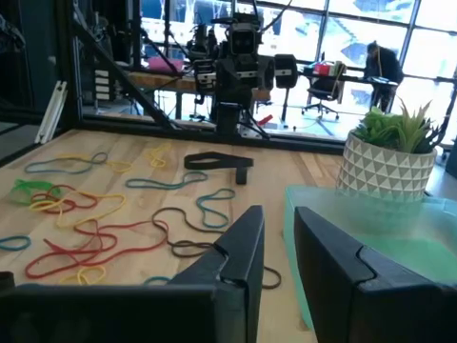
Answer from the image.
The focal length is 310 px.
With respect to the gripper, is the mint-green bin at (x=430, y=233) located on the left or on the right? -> Right.
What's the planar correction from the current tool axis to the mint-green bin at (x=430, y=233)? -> Right 0.245 m and down 0.191 m.
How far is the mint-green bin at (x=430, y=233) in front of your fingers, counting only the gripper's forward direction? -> About 0.295 m.
